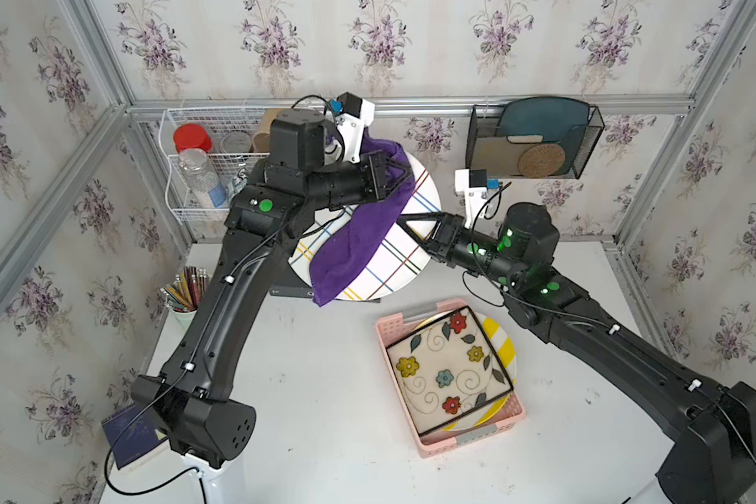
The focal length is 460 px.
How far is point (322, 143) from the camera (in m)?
0.539
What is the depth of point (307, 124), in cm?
52.2
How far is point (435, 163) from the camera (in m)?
1.111
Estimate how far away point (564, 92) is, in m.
0.981
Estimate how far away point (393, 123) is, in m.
1.032
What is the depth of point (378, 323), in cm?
96.3
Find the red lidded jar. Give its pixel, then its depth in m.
(186, 135), 0.922 m
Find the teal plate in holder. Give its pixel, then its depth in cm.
(557, 119), 94.1 cm
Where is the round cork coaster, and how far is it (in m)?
(537, 160), 0.990 m
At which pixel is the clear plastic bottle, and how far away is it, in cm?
(193, 162), 86.5 cm
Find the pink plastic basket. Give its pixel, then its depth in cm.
(400, 323), 98.5 cm
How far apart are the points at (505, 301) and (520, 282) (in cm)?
3.8
